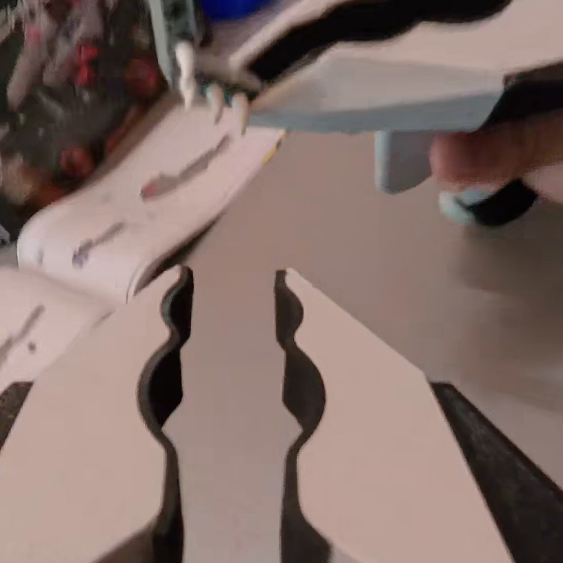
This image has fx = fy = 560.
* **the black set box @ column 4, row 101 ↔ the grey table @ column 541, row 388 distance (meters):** 0.369
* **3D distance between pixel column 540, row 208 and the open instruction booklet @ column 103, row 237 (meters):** 0.248
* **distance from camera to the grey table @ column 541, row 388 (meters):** 0.222
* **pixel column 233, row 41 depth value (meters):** 0.530
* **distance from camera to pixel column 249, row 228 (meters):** 0.343
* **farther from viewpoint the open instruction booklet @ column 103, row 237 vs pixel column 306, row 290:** open instruction booklet @ column 103, row 237
